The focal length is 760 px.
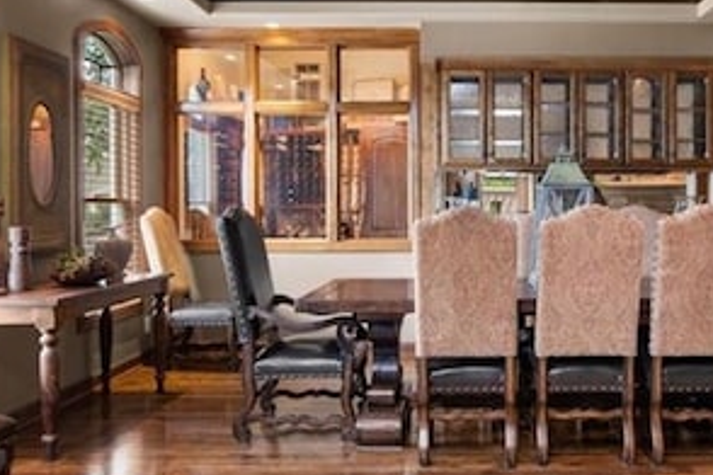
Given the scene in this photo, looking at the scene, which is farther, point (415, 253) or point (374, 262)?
point (374, 262)

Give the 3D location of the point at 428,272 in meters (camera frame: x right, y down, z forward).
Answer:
(0.33, 0.15, 3.31)

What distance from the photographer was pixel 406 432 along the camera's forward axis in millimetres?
3960

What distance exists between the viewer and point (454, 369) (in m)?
3.55

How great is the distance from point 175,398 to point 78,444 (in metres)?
0.93

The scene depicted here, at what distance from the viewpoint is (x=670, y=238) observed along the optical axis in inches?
124

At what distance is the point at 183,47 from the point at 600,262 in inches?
179

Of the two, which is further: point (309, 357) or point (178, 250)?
point (178, 250)

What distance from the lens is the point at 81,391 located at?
516cm

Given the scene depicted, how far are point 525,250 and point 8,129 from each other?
9.95 ft

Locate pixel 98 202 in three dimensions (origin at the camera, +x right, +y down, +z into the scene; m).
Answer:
(-1.75, -0.25, 5.62)

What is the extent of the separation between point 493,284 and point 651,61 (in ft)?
11.8

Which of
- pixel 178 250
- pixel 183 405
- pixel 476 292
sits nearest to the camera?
pixel 476 292

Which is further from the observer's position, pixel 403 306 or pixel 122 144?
pixel 122 144

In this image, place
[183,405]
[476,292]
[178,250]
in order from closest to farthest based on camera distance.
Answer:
[476,292] < [183,405] < [178,250]

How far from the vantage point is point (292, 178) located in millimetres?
6609

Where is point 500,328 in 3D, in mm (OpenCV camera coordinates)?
(656, 405, 3346)

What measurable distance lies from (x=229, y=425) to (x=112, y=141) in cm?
254

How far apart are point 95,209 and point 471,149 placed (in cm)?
284

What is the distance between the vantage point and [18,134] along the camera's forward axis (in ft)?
14.9

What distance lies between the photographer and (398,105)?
20.9ft

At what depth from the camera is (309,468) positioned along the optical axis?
357cm

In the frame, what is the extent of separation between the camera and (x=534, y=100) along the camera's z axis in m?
6.03
